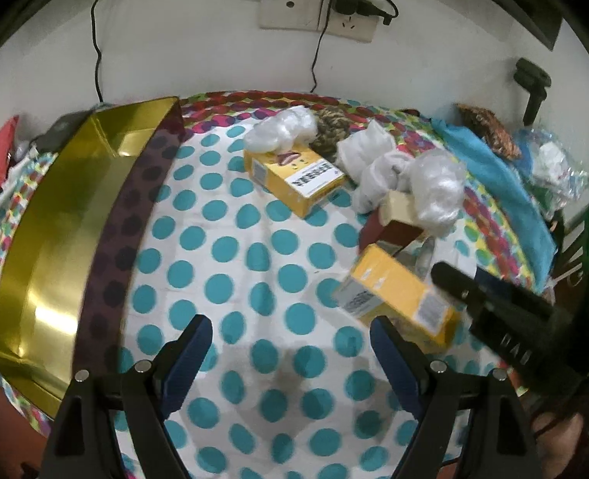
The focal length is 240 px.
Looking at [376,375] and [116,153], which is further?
[116,153]

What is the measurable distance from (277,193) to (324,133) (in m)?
0.082

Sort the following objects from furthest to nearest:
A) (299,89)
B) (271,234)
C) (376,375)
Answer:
(299,89), (271,234), (376,375)

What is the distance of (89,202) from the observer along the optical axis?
7.38 inches

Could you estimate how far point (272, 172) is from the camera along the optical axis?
0.640 ft

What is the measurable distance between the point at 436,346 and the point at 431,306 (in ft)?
0.092

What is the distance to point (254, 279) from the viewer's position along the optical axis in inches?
6.82

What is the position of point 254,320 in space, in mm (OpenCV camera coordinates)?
(-28, 57, 159)

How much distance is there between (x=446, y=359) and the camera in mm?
155

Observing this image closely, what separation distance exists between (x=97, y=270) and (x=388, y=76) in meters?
0.443

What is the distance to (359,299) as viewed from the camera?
0.147 m

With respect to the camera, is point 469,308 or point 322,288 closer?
point 469,308

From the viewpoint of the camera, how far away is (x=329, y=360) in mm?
150

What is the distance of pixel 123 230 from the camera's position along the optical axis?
14.7 centimetres

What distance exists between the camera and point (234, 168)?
0.228 metres

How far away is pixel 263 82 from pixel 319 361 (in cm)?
38.2

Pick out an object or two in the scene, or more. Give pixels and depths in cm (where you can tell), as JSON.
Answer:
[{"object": "gold open box", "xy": [62, 235]}, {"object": "red-brown carton", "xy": [391, 227], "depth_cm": 15.1}]

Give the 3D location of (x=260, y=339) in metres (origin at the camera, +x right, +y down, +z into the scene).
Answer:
(-0.024, 0.069, 0.153)
